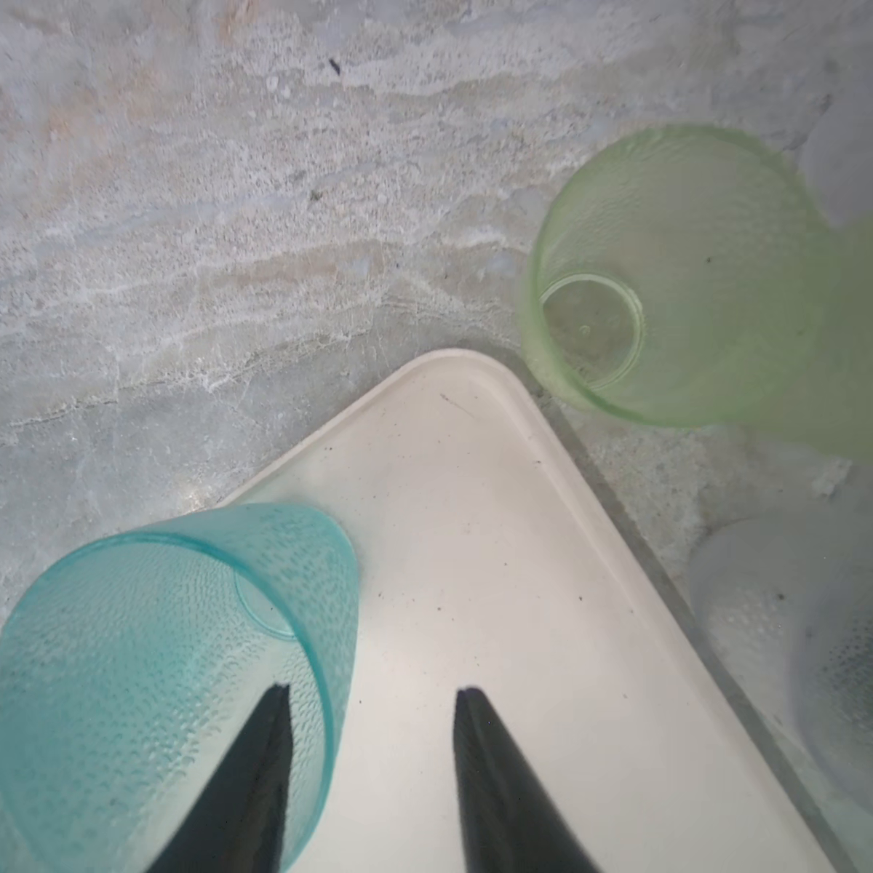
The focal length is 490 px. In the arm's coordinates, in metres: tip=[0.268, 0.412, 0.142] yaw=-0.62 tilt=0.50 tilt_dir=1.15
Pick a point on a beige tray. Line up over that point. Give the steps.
Beige tray: at (467, 492)
Where the gripper would land: (398, 568)
Offset right in the image ≈ 0.030 m
Offset up in the image ≈ 0.031 m
Image right, in the arm's axes = (cos(yaw), sin(yaw)) = (cos(-0.62), sin(-0.62)) = (0.814, -0.581)
Image up, in the arm's axes = (-sin(yaw), cos(yaw)) = (0.581, 0.814)
Move = offset right × image right + offset up × image up = 0.030 × (0.814, -0.581) + 0.031 × (0.581, 0.814) = (0.042, 0.008) m
Goal = tip + move = (0.268, 0.412) + (0.042, 0.008) = (0.310, 0.420) m
Distance to move = √(0.042² + 0.008²) = 0.043 m
Lined up already (within 0.02 m)? 0.043 ≥ 0.02, so no
